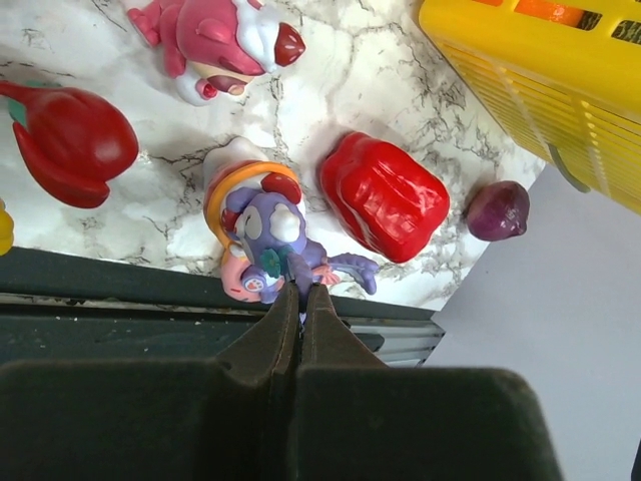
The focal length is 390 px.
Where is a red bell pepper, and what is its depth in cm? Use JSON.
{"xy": [391, 204], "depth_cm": 24.8}
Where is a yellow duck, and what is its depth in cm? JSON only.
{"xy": [5, 219], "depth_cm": 12.3}
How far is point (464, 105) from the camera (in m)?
0.343
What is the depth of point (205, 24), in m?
0.127
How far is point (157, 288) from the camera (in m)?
0.241
